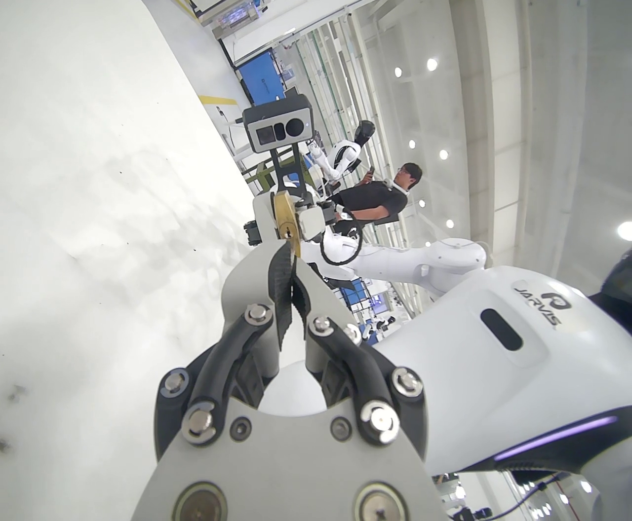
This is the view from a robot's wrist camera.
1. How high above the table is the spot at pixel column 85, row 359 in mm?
0 mm
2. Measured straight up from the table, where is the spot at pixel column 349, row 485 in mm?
164 mm
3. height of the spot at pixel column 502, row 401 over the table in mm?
297 mm
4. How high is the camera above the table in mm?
181 mm
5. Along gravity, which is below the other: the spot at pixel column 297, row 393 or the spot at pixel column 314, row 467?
The spot at pixel column 297, row 393
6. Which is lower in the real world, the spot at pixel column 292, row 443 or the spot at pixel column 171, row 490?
The spot at pixel column 171, row 490
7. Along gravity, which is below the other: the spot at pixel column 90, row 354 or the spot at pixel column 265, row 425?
The spot at pixel column 90, row 354
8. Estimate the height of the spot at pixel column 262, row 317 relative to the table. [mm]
145 mm
